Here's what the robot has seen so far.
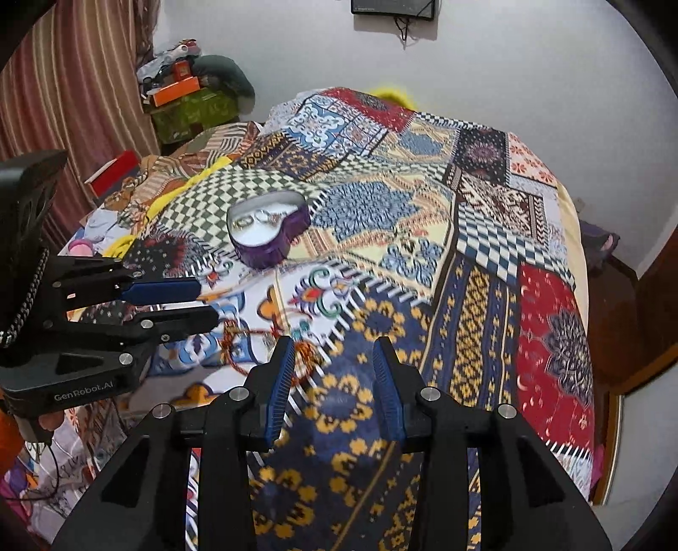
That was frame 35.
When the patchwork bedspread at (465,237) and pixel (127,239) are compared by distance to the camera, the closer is the patchwork bedspread at (465,237).
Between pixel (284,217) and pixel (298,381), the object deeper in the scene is pixel (284,217).
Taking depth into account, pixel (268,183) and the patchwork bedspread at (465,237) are 30cm apart.
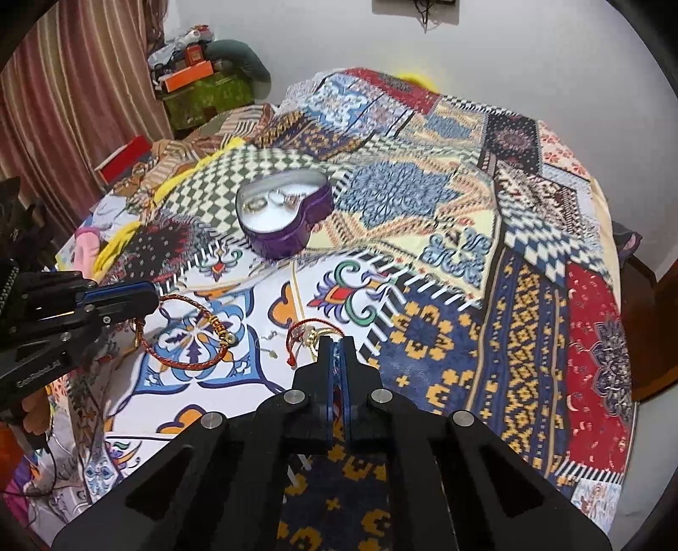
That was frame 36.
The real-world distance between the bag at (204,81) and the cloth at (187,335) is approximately 158cm.
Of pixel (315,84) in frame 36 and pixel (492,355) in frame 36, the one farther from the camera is pixel (315,84) in frame 36.
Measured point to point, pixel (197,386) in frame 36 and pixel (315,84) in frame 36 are 62cm apart.
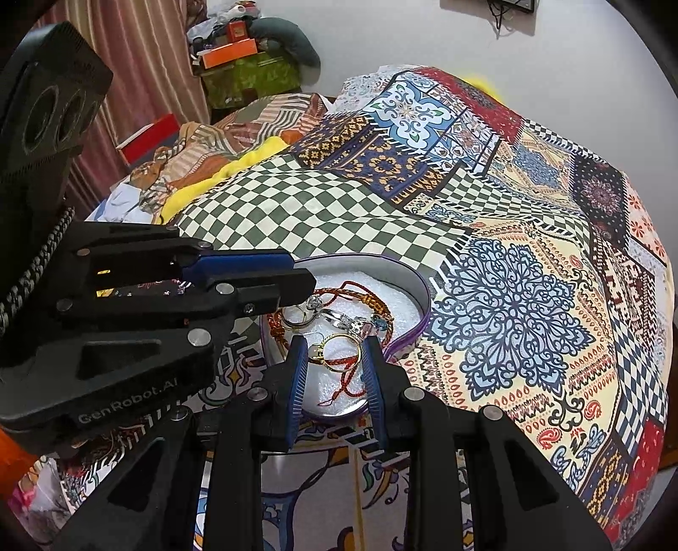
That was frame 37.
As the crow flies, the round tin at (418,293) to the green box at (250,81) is 147cm.
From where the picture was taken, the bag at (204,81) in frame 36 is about 103cm away.
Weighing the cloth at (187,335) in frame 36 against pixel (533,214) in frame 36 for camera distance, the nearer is the cloth at (187,335) in frame 36.
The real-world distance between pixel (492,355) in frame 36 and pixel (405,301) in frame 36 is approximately 7cm.
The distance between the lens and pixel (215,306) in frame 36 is 18cm.
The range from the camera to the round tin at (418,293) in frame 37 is 14cm.
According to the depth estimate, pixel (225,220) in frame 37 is 23cm from the camera.
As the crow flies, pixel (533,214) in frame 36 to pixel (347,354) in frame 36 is 31cm.
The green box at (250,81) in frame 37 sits 104cm from the camera.
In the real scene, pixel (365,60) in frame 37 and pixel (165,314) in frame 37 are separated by 151cm, point to point.
